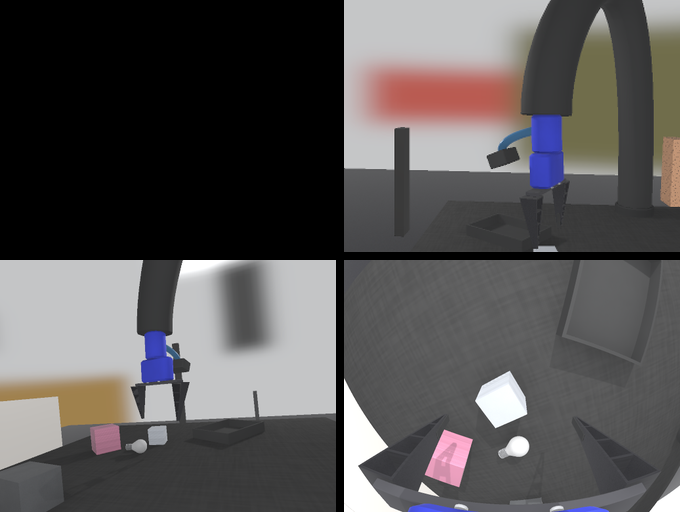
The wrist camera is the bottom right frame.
(1) Which one is closer to the lens, the cube near (449,458) or the tray near (612,305), in this image?
Solution: the tray
(2) Which one is closer to the lens, the bulb near (515,448) or the block near (502,400), in this image?
Solution: the block
(3) Which one is closer to the lens, point (414,412) or point (410,355), in this image?
Solution: point (410,355)
(4) Which one is closer to the lens, point (576,354) or point (647,449), in this image?
Solution: point (576,354)
(5) Which one is closer to the lens, point (544,424) or point (506,475), in this image?
Solution: point (544,424)
(6) Checking: how far is the cube near (449,458) from the bulb near (515,448)? Measure in cm.
Solution: around 7.6 centimetres
(7) Range to point (673,372)? Measure in cm.
Solution: around 15.7 centimetres
